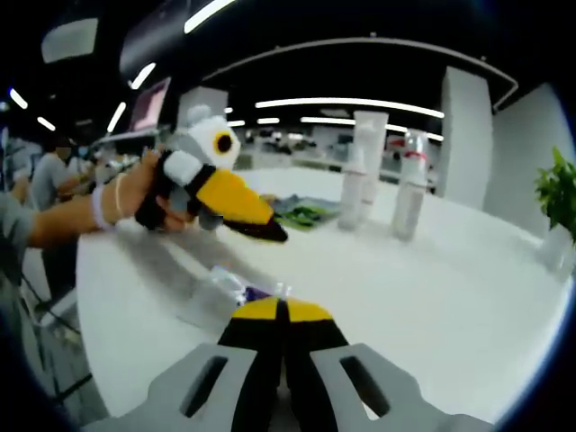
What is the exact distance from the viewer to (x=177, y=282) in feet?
0.44

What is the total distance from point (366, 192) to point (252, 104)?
502.4 centimetres

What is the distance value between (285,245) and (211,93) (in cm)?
500.4

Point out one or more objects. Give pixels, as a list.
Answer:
- clear bottle (225,286)

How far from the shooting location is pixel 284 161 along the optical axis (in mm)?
2886

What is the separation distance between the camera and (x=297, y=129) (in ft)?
14.55

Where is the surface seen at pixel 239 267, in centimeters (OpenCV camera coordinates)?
(-4.1, 4.8, 16.7)

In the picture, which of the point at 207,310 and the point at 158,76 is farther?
the point at 158,76

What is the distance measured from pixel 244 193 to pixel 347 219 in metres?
0.19

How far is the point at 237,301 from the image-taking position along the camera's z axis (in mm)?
123

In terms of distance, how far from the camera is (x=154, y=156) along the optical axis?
6.19 inches

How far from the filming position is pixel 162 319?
0.314ft

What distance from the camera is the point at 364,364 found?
4.5 cm

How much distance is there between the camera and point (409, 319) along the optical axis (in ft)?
0.35

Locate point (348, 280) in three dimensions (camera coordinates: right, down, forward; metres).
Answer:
(0.058, 0.058, 0.159)

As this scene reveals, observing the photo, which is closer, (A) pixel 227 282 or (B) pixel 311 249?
(A) pixel 227 282

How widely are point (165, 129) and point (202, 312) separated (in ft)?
17.49

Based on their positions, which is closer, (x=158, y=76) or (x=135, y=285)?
(x=135, y=285)
